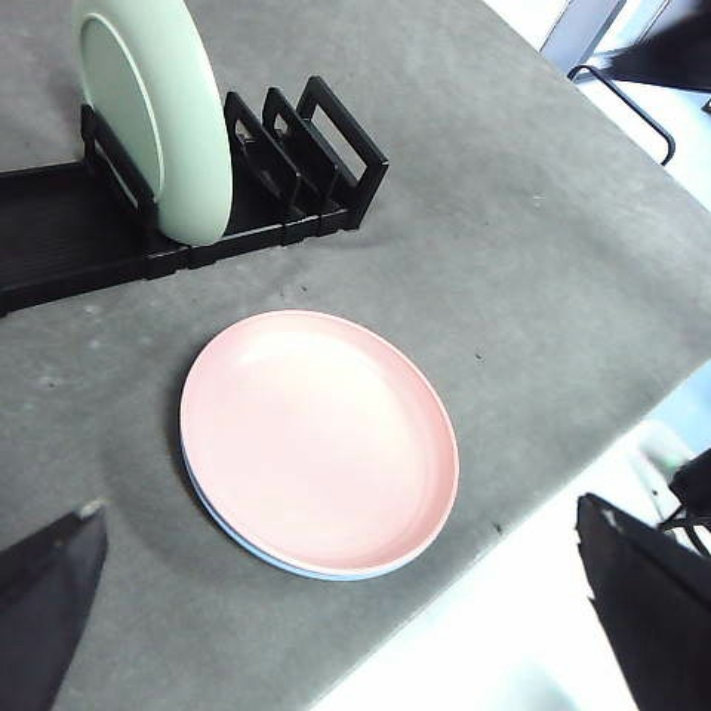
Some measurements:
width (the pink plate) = 20.0 centimetres
